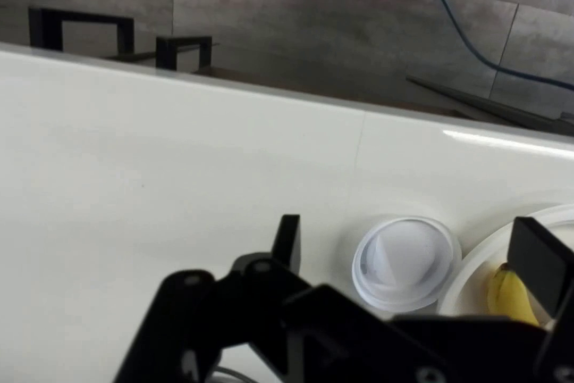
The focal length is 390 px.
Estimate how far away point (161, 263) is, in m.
0.301
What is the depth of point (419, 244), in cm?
30.9
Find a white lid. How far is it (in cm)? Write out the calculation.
Location: (407, 254)
Opposite edges: (375, 306), (431, 219)
Size in the image = sqrt((431 - 375)**2 + (306 - 219)**2) = 103 px
Real size ~ 8.5 cm
Depth = focal length * real size / size in the image = 390 * 8.5 / 103 = 32.2 cm
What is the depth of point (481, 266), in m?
0.316
